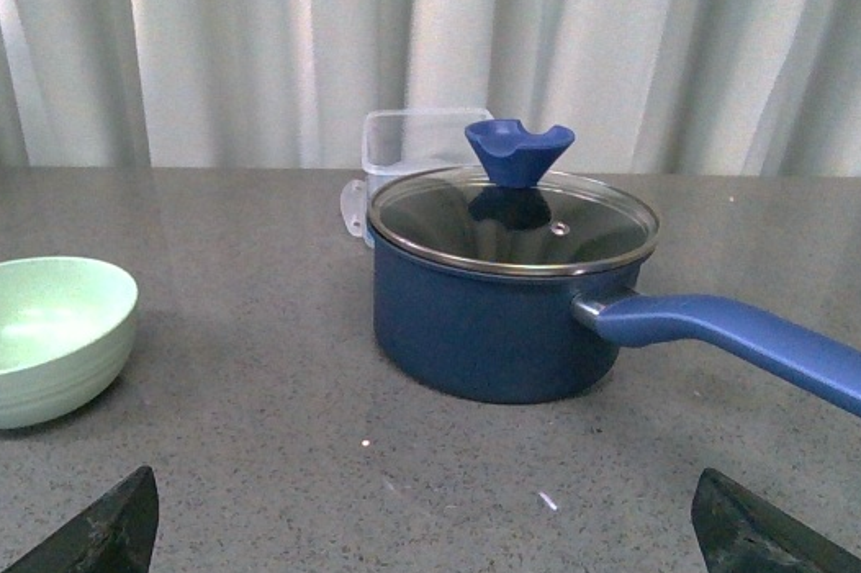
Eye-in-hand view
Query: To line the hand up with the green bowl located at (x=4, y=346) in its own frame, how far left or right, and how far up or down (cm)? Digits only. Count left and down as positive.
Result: (23.1, 13.7)
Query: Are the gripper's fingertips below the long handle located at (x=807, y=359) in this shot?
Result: Yes.
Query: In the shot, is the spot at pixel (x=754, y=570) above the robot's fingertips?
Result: No.
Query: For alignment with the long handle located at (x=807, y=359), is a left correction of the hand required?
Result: No.
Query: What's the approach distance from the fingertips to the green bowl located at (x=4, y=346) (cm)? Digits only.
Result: 27.1
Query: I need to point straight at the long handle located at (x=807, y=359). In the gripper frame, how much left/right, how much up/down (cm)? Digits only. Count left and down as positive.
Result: (-16.2, 6.0)
